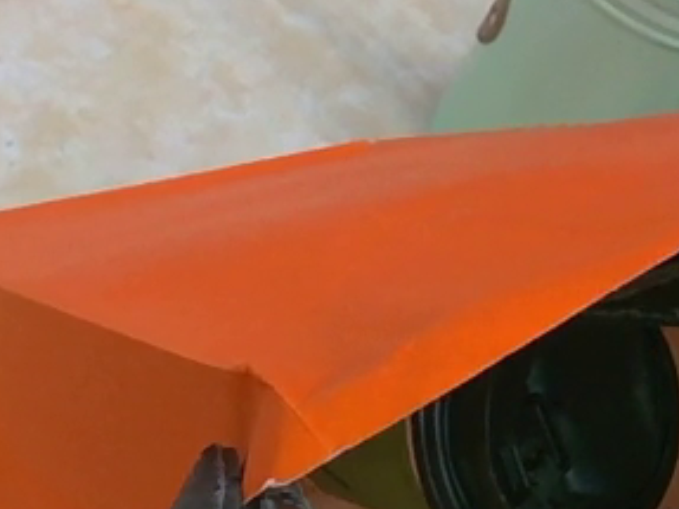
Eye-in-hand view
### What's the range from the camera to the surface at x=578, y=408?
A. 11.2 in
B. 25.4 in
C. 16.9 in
A.

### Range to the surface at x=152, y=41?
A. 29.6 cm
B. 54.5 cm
B.

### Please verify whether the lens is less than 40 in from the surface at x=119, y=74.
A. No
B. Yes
B.

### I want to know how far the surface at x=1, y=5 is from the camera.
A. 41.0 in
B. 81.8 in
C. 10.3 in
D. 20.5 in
D.

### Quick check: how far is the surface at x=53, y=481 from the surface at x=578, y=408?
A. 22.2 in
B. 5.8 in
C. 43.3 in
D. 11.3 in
B.

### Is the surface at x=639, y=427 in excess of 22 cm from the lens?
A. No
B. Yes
B.

